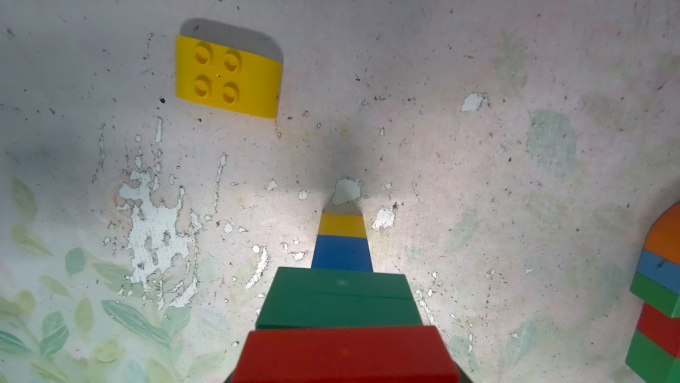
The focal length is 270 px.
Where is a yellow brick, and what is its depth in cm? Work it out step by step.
Pixel: (226, 79)
Edges: (175, 66), (279, 90)
Apparent size = sqrt((279 - 175)**2 + (90 - 66)**2) = 107 px
Physical size ~ 6.2 cm
Distance = focal length * physical size / apparent size = 270 * 6.2 / 107 = 15.6 cm
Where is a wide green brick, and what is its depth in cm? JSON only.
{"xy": [649, 360], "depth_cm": 23.4}
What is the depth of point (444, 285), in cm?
23.0
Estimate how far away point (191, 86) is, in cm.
16.4
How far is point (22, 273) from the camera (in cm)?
22.8
